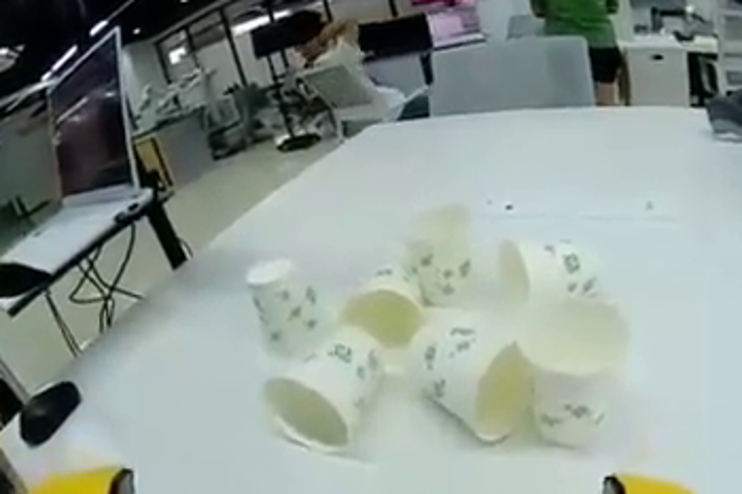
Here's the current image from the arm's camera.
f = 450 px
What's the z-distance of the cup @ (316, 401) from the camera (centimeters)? 30.6 centimeters
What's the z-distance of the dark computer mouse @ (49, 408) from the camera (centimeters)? 42.2 centimeters
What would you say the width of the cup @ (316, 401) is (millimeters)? 62 millimeters
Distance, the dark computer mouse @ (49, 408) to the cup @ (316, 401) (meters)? 0.372 meters
